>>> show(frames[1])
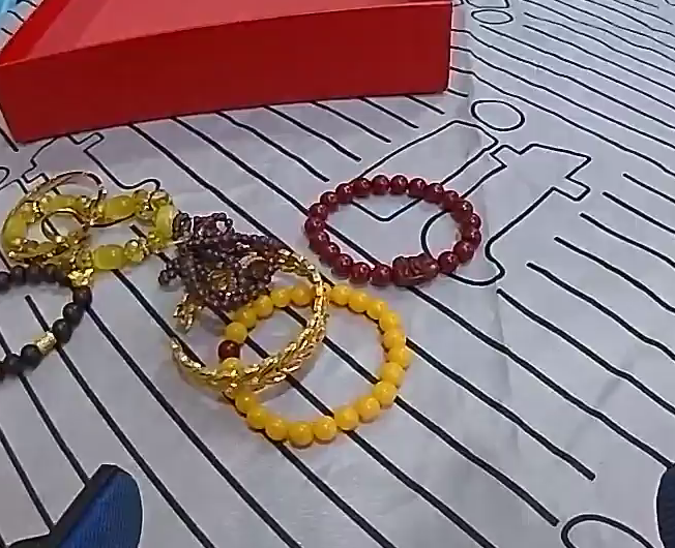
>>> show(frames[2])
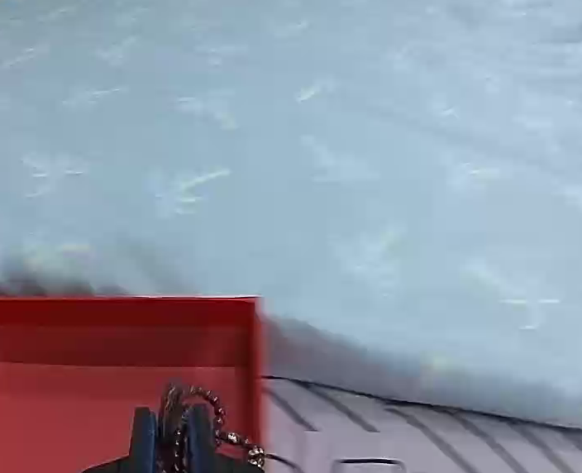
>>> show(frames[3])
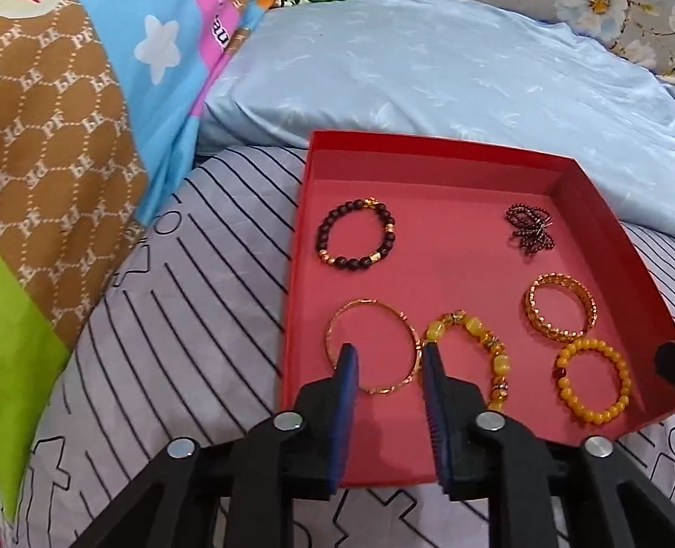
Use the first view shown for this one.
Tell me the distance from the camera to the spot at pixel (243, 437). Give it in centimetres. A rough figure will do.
about 20 centimeters

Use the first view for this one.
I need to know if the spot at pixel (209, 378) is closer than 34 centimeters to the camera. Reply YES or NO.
YES

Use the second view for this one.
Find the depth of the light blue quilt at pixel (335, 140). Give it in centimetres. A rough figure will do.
about 32 centimeters

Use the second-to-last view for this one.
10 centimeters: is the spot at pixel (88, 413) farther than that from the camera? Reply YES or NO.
YES

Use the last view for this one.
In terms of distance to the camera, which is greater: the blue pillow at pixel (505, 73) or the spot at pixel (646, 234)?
the blue pillow at pixel (505, 73)

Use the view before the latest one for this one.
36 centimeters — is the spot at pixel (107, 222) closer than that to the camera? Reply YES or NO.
YES

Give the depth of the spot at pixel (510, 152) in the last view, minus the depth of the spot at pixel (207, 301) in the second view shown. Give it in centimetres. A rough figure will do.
7 centimeters

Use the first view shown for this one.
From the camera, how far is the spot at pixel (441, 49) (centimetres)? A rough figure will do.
about 29 centimeters

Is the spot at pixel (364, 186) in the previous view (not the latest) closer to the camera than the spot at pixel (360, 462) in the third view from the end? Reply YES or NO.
NO

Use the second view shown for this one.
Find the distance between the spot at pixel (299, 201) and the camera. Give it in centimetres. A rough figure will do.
about 27 centimeters

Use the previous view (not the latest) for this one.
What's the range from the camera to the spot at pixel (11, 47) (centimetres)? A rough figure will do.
about 42 centimeters

